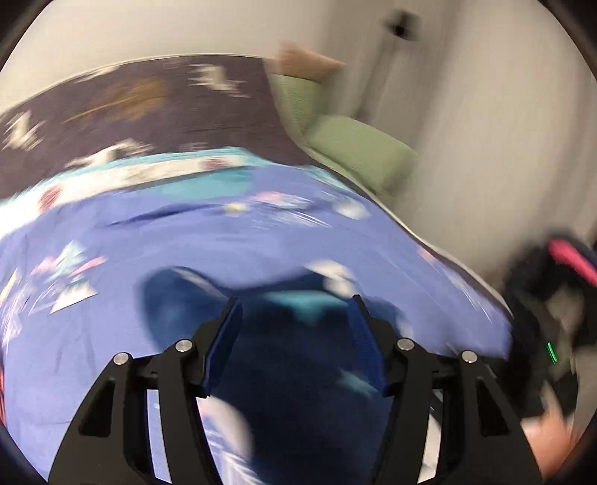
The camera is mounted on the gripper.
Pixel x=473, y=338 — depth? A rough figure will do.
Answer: 0.31 metres
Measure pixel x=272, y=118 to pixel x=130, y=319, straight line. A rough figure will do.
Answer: 1.05 metres
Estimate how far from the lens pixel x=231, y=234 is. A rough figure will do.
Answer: 0.37 metres
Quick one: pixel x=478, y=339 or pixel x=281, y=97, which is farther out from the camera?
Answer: pixel x=281, y=97
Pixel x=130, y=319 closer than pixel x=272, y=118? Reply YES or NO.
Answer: YES
